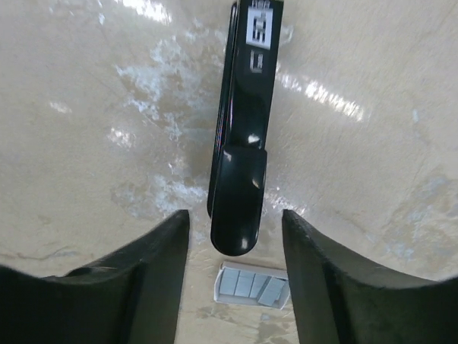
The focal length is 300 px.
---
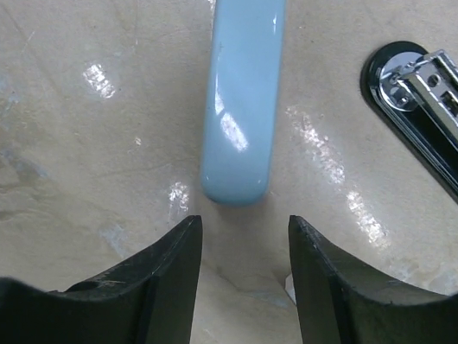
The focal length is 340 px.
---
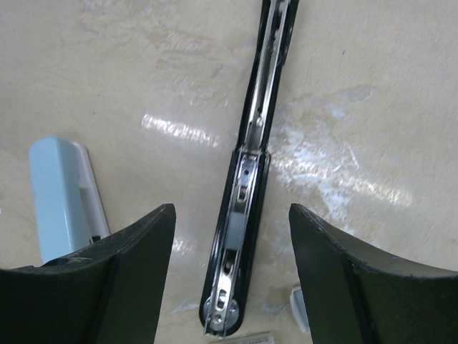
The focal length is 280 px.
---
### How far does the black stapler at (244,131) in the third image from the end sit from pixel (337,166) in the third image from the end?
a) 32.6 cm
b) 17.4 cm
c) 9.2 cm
c) 9.2 cm

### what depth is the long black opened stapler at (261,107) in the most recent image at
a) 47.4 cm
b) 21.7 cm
b) 21.7 cm

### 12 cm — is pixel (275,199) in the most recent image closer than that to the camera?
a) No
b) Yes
a) No

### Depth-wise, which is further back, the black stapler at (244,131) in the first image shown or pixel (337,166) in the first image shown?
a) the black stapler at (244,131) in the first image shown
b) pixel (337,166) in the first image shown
b) pixel (337,166) in the first image shown

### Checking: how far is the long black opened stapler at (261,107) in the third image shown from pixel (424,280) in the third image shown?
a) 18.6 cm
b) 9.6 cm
a) 18.6 cm

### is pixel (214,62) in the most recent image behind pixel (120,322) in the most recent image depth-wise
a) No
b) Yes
b) Yes

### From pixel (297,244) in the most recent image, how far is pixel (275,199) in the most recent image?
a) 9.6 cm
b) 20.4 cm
a) 9.6 cm

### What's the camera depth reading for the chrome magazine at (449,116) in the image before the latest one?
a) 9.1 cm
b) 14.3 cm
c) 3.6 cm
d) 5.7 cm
b) 14.3 cm

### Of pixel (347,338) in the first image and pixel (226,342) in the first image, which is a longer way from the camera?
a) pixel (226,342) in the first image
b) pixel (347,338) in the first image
a) pixel (226,342) in the first image

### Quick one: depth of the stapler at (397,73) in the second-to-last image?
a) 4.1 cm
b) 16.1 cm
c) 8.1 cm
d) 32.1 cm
b) 16.1 cm

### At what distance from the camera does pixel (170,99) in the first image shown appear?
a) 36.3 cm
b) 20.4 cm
b) 20.4 cm

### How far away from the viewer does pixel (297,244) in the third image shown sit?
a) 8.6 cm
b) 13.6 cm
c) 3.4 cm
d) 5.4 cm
b) 13.6 cm

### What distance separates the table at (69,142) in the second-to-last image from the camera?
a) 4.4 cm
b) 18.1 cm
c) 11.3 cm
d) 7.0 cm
b) 18.1 cm

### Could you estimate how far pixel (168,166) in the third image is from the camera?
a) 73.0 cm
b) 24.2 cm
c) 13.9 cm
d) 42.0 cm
b) 24.2 cm

